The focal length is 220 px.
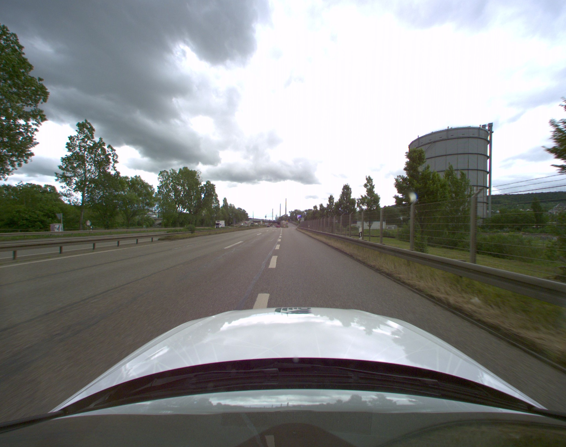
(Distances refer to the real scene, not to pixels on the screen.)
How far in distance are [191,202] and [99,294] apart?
8006 cm

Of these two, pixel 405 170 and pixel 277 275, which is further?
pixel 405 170

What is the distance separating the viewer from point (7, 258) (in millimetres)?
11081

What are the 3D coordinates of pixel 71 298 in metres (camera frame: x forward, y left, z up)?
(4.80, 4.42, -1.54)

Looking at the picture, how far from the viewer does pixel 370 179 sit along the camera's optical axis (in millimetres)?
19784

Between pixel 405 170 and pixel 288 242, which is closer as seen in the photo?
pixel 405 170

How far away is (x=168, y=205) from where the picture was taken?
69768 millimetres

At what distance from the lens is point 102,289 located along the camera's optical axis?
17.9ft

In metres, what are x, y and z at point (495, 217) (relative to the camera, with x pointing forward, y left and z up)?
(4.47, -4.45, 0.11)

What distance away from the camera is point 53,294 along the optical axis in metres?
5.11

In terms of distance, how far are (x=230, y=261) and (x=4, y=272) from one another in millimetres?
7367

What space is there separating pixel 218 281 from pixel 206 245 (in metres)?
11.8

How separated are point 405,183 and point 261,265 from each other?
9788 mm

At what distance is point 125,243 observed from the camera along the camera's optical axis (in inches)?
768

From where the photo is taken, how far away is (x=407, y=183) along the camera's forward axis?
12.6 metres

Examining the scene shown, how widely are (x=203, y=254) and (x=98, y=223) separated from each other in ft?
157

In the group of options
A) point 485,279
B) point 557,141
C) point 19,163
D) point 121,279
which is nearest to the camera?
point 485,279

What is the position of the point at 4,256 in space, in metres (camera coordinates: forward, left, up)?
(11.86, 14.26, -1.67)

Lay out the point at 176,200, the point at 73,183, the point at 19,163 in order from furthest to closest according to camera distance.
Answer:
the point at 176,200
the point at 73,183
the point at 19,163

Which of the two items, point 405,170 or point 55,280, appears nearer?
point 55,280

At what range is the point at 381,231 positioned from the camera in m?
10.0

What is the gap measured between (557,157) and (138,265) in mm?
12783

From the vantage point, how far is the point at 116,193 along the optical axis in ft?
145
